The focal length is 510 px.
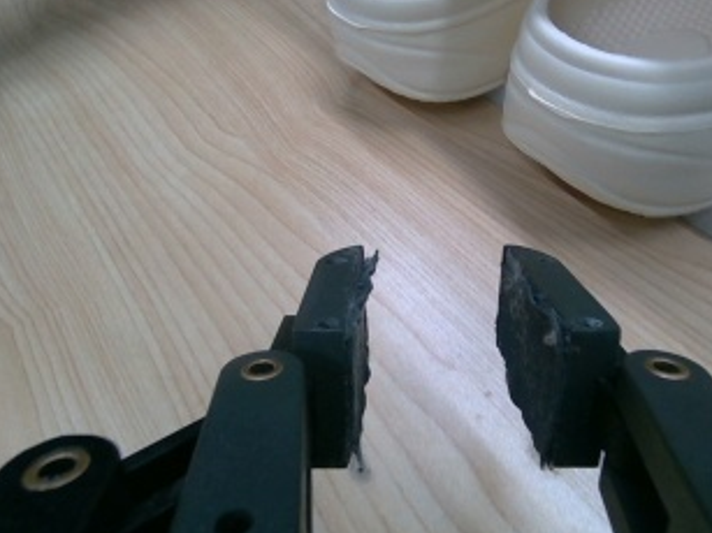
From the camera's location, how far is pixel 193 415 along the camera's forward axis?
6.69 inches

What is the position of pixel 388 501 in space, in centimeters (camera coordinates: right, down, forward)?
(0.9, 6.7, 14.3)

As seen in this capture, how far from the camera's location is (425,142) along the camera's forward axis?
221 mm

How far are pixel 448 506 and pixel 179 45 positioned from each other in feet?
0.951

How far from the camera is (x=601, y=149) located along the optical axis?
5.60 inches

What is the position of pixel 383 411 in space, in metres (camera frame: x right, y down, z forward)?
(0.009, 0.045, 0.158)

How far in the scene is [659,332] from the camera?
0.503 feet

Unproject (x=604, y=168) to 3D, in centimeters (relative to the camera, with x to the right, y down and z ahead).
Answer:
(7.5, -3.0, 14.6)

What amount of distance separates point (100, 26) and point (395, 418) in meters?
0.324

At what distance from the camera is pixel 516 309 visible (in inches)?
3.65

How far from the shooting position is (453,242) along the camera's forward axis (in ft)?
0.618

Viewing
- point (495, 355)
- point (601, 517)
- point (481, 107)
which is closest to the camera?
point (601, 517)

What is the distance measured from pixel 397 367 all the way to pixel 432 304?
2.6cm

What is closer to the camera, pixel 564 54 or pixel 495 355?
pixel 564 54

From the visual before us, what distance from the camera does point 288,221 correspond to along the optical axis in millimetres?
210

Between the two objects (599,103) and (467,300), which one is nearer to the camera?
(599,103)

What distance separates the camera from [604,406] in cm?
7.3

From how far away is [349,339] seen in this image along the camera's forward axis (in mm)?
75

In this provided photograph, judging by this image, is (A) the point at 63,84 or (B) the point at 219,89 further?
(A) the point at 63,84

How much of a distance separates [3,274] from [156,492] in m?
0.202

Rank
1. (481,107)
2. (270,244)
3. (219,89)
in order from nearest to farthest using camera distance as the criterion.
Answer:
(270,244), (481,107), (219,89)

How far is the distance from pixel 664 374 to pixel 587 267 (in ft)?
0.372

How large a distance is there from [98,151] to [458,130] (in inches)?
7.01
